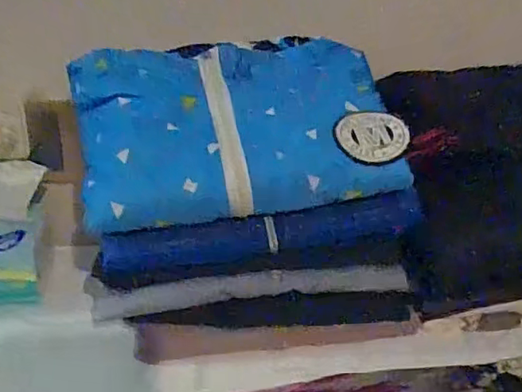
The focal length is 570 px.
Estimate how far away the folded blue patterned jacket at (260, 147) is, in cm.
46.6
